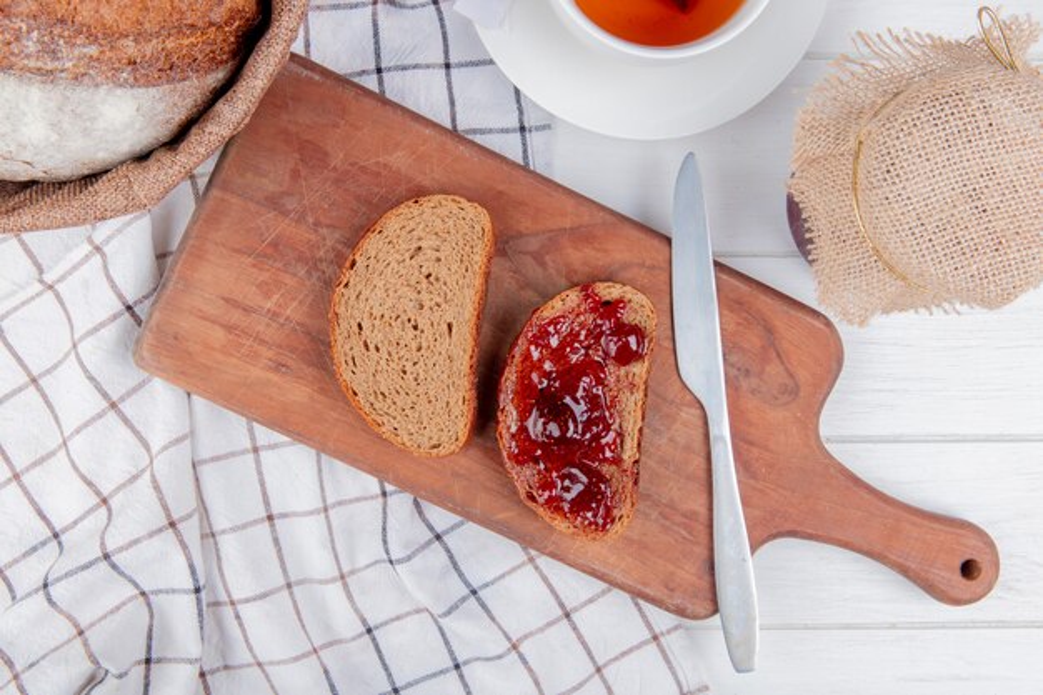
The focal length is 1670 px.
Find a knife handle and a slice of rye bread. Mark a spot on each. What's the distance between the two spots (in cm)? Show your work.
Knife handle: at (730, 552), depth ≈ 72.4 cm
Slice of rye bread: at (414, 322), depth ≈ 70.5 cm
Offset across the image ≈ 16.9 cm
Depth offset = 72.4 - 70.5 = 1.9 cm
Total distance = sqrt(offset across the image^2 + depth offset^2) = sqrt(16.9^2 + 1.9^2) = 17.0 cm
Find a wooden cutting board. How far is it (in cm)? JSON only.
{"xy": [543, 250], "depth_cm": 71.9}
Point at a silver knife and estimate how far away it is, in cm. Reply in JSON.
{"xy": [715, 404], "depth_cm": 72.0}
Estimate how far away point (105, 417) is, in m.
0.738
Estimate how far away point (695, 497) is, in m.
0.727
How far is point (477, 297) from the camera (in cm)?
70.0
